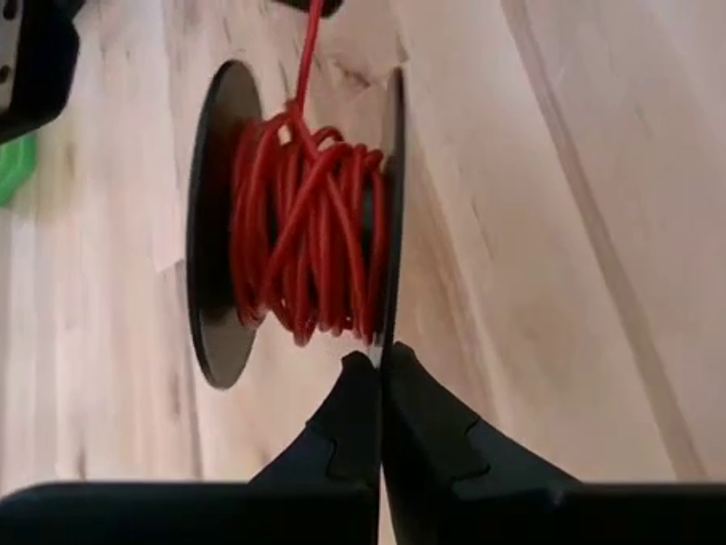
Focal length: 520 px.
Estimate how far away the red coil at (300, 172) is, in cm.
11.4
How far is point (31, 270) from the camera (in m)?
0.49
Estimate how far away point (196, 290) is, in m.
0.11
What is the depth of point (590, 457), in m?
0.17
